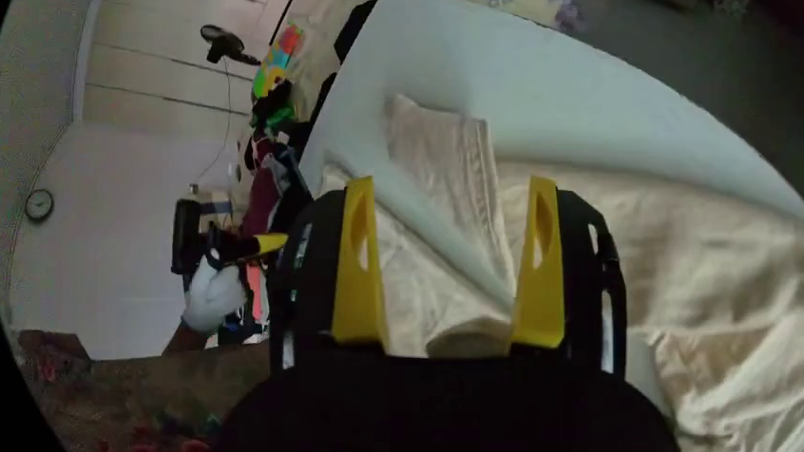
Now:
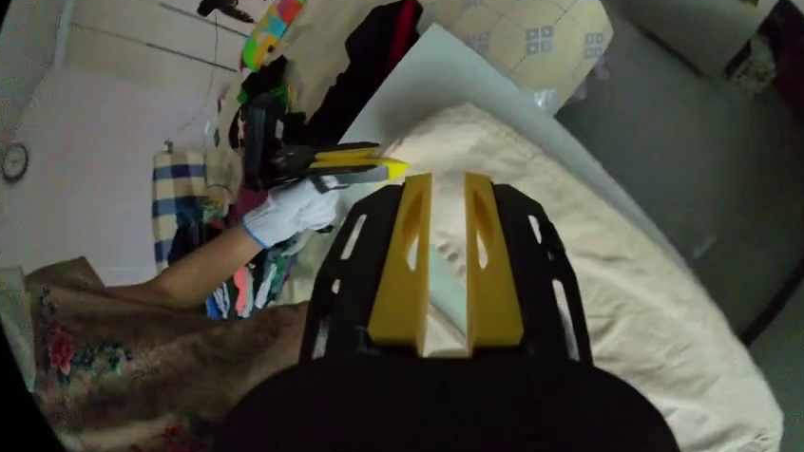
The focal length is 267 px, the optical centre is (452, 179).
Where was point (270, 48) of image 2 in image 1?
[276, 79]
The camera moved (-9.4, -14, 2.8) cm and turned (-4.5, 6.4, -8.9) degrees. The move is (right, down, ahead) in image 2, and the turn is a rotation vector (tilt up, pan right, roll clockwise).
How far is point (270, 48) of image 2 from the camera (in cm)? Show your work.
Same point in image 1: (276, 79)
Lens distortion: too large to triangulate
Depth by eye ~ 94.7 cm
